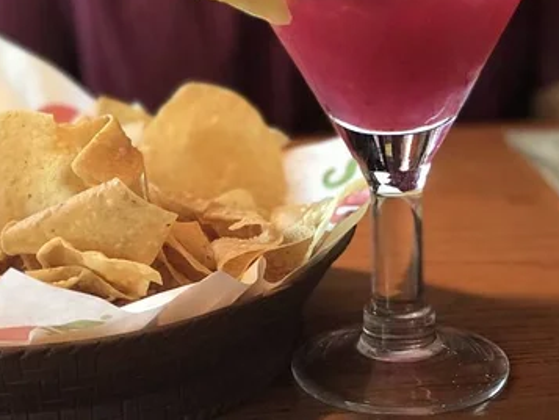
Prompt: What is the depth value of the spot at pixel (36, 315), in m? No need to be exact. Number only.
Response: 0.60

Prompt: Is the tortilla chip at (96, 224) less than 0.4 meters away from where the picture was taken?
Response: No

